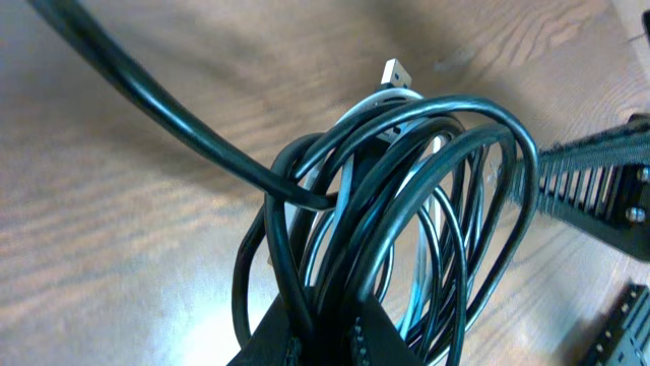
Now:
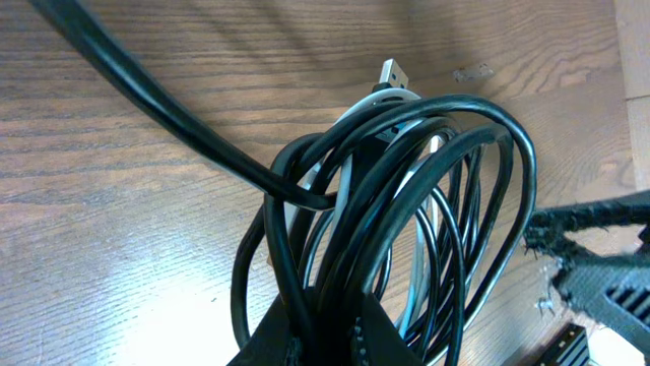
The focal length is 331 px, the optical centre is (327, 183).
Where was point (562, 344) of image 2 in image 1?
[624, 307]
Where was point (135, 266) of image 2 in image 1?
[174, 319]
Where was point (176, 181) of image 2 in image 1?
[193, 234]
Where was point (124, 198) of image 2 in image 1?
[151, 260]
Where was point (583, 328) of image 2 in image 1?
[645, 287]
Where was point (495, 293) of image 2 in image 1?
[534, 270]
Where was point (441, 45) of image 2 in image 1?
[414, 44]
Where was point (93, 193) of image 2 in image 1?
[124, 262]
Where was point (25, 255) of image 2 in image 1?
[79, 329]
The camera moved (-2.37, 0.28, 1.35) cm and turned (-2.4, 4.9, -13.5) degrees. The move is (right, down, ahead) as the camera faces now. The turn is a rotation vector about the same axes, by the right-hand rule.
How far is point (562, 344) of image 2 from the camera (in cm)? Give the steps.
Same point in image 1: (624, 307)
Lens distortion: small
Without the rotation = (624, 307) rotated by (2.4, -4.9, 13.5) degrees = (541, 341)
Shift in x = 541 - 562 = -21 px
Pixels from centre = 541 - 327 = 214 px
Depth = (focal length · move right - pixels from centre · move ahead) / shift = (331 · (-2.37) - 214 · 1.35) / (-21) = (-784.47 - 288.9) / (-21) = -1073.37 / (-21) = 51.1 cm
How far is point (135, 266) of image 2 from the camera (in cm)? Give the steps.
Same point in image 1: (174, 319)
Lens distortion: small
Without the rotation = (174, 319) rotated by (2.4, -4.9, 13.5) degrees = (113, 265)
Shift in x = 113 - 135 = -22 px
Pixels from centre = 113 - 327 = -214 px
Depth = (focal length · move right - pixels from centre · move ahead) / shift = (331 · (-2.37) - (-214) · 1.35) / (-22) = (-784.47 - (-288.9)) / (-22) = -495.57 / (-22) = 22.5 cm
